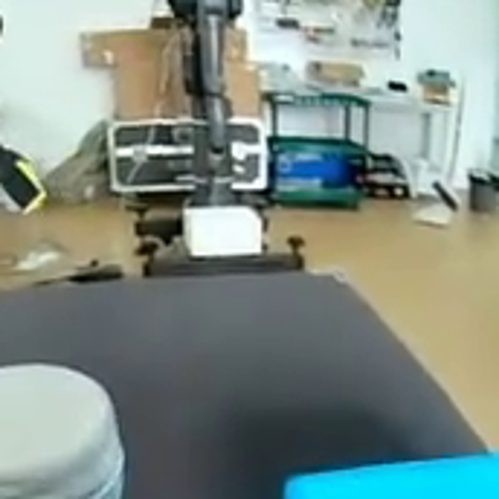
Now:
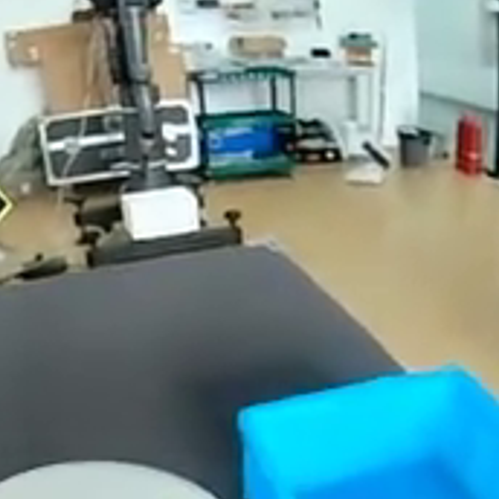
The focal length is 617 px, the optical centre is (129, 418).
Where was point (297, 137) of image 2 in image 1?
[367, 170]
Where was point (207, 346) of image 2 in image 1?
[256, 380]
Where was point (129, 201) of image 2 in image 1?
[191, 216]
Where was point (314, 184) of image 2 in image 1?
[381, 219]
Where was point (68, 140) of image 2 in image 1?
[135, 147]
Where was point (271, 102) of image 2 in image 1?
[344, 132]
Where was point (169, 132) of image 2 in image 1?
[239, 150]
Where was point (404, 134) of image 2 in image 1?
[475, 178]
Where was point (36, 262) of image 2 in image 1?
[90, 267]
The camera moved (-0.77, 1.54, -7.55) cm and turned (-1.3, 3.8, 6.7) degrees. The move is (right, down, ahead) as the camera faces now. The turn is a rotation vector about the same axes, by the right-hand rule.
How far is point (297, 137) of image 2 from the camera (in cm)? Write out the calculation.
Same point in image 1: (367, 170)
Lens distortion: too large to triangulate
Estimated depth ≈ 393.5 cm
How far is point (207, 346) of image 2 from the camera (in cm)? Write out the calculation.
Same point in image 1: (256, 380)
Lens distortion: small
With the camera's turn undone = (256, 380) rotated by (1.3, -3.8, -6.7) degrees = (208, 354)
Disparity in y = 354 − 346 = 8 px, too small to triangulate
Estimated depth ≈ 57.7 cm
